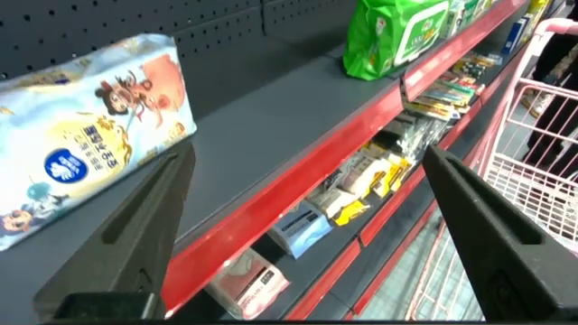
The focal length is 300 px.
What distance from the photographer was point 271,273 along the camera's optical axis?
24.67 inches

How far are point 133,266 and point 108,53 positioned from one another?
28.1cm

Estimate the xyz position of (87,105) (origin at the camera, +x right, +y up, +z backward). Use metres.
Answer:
(-0.172, 0.053, -0.250)

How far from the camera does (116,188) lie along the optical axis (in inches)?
11.87

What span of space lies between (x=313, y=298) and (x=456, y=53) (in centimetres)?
57.9

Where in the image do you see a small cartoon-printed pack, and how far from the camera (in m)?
(90, 144), 0.263 m

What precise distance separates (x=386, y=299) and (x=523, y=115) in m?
1.61

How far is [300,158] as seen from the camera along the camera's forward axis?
1.064 feet

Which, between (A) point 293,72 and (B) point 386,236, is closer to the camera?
(A) point 293,72

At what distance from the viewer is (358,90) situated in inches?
16.59

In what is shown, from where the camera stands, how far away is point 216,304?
24.76 inches

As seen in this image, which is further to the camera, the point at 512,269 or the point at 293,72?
the point at 293,72

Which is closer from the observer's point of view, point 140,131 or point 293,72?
point 140,131

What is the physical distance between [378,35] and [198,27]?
30.6 cm

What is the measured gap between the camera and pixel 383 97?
0.42 metres

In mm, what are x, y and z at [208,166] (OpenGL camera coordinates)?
(-87, 0, -320)

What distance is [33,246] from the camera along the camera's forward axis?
26.5 centimetres

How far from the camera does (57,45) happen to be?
38.4 centimetres
